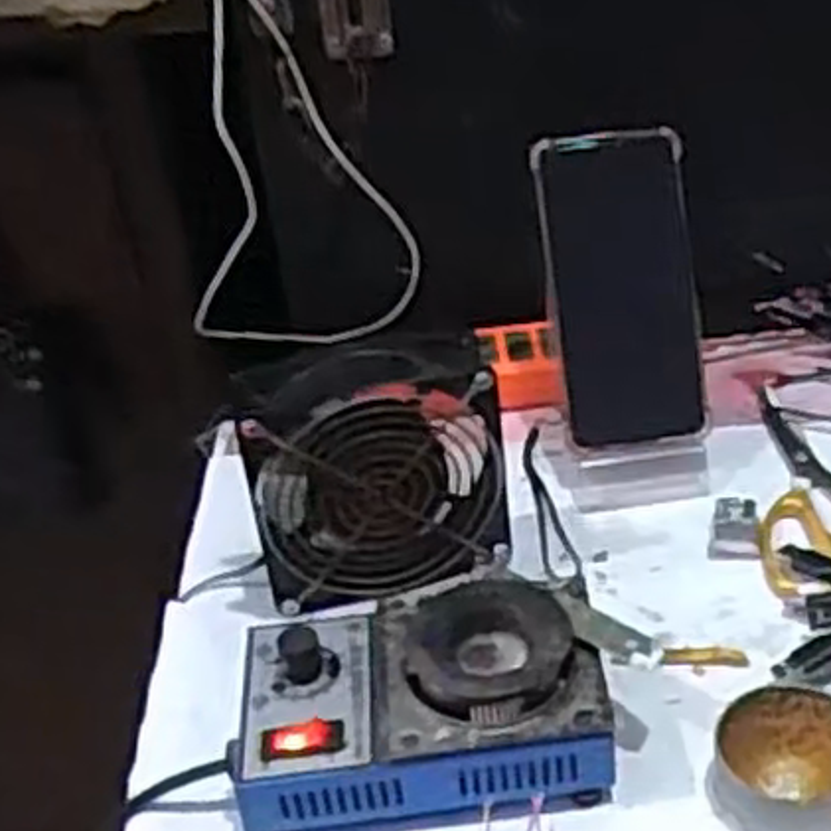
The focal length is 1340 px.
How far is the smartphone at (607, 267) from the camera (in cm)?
71.8
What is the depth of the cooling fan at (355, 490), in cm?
64.1
